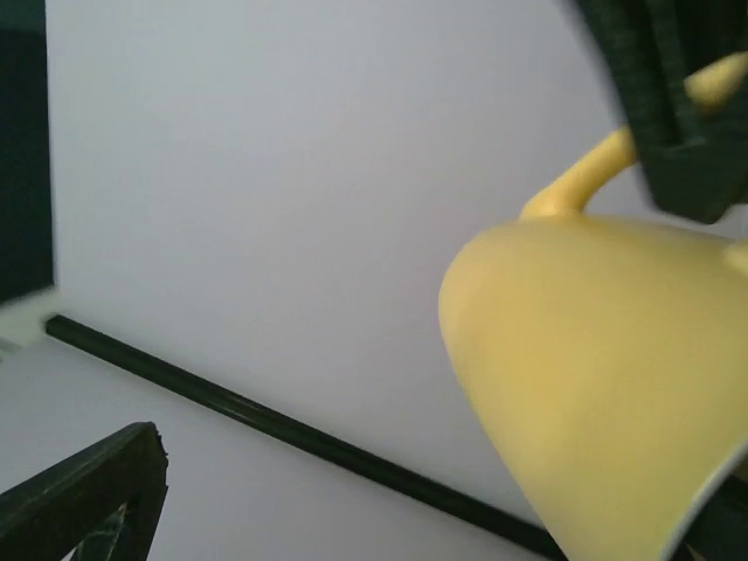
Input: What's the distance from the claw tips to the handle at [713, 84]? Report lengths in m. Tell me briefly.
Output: The handle at [713, 84] sits 0.101 m from the gripper's fingertips.
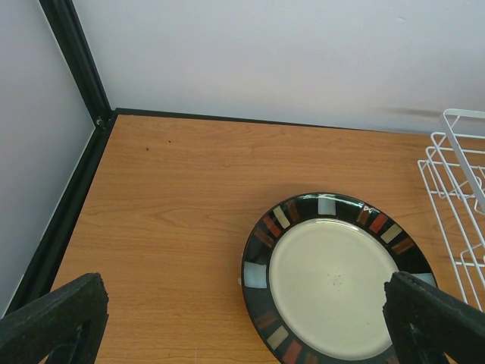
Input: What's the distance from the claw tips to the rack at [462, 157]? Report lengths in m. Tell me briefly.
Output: The rack at [462, 157] sits 0.417 m from the gripper's fingertips.
